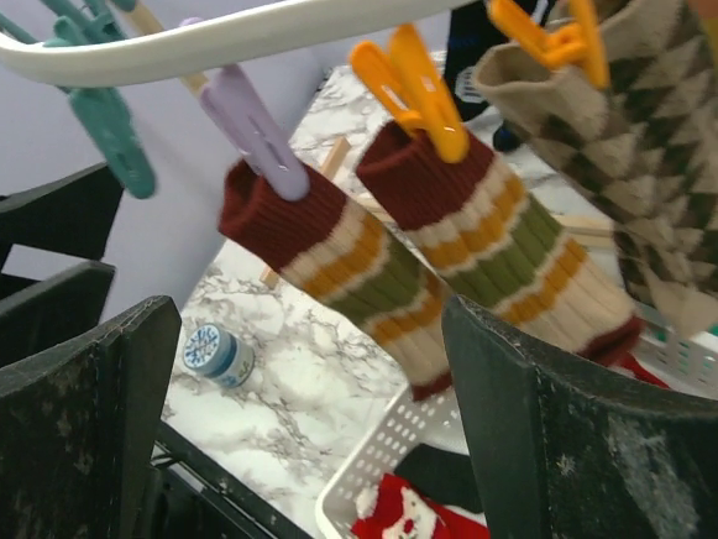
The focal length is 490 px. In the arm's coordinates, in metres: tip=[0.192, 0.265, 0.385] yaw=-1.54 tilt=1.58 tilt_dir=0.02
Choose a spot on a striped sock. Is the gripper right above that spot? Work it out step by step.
Striped sock: at (320, 241)
Spot straight below the gripper: (551, 527)
Offset right in the picture: about -0.020 m
Offset up in the picture: about 0.069 m
Picture right, in the arm's axes = (cos(yaw), sin(yaw)) = (cos(-1.54), sin(-1.54)) = (0.031, -1.000)
Picture up, in the arm's axes = (-sin(yaw), cos(yaw)) = (1.000, 0.031)
Move = offset right * picture right + offset up * picture up = -0.020 * (0.031, -1.000) + 0.069 * (1.000, 0.031) = (0.068, 0.022) m
Goal = tip + move = (0.192, 0.265) + (0.068, 0.022) = (0.260, 0.287) m
Length of the move = sqrt(0.068^2 + 0.022^2) = 0.071 m
Lined up (within 0.02 m)? 0.071 >= 0.02, so no
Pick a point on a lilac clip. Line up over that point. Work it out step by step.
Lilac clip: at (230, 100)
Spot straight below the gripper: (551, 527)
Offset right in the picture: about -0.014 m
Offset up in the picture: about 0.078 m
Picture right, in the arm's axes = (cos(yaw), sin(yaw)) = (cos(-1.54), sin(-1.54)) = (0.031, -1.000)
Picture up, in the arm's axes = (-sin(yaw), cos(yaw)) = (1.000, 0.031)
Move = offset right * picture right + offset up * picture up = -0.014 * (0.031, -1.000) + 0.078 * (1.000, 0.031) = (0.078, 0.016) m
Goal = tip + move = (0.192, 0.265) + (0.078, 0.016) = (0.270, 0.281) m
Length of the move = sqrt(0.078^2 + 0.016^2) = 0.080 m
Lined up already (within 0.02 m)? 0.080 >= 0.02, so no
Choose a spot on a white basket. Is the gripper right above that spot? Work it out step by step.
White basket: at (686, 365)
Spot straight below the gripper: (551, 527)
Offset right in the picture: about 0.135 m
Offset up in the picture: about 0.086 m
Picture right, in the arm's axes = (cos(yaw), sin(yaw)) = (cos(-1.54), sin(-1.54)) = (0.031, -1.000)
Picture up, in the arm's axes = (-sin(yaw), cos(yaw)) = (1.000, 0.031)
Move = offset right * picture right + offset up * picture up = 0.135 * (0.031, -1.000) + 0.086 * (1.000, 0.031) = (0.090, -0.132) m
Goal = tip + move = (0.192, 0.265) + (0.090, -0.132) = (0.282, 0.133) m
Length of the move = sqrt(0.090^2 + (-0.132)^2) = 0.160 m
Lined up (within 0.02 m)? 0.160 >= 0.02, so no
